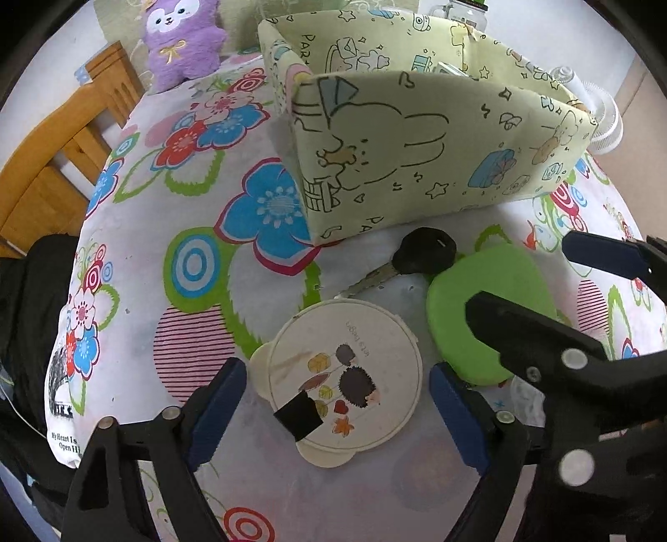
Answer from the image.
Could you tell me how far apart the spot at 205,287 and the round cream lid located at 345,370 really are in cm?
Roughly 9.3 cm.

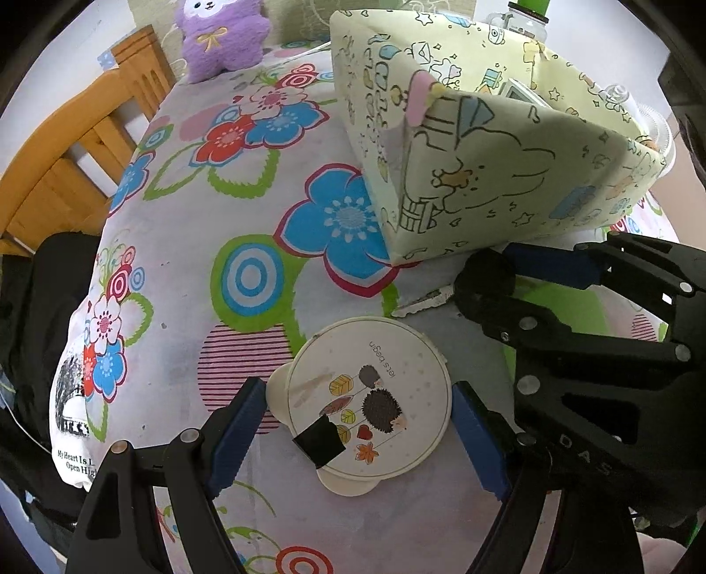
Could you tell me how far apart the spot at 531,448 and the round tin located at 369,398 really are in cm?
Roughly 7.1 cm.

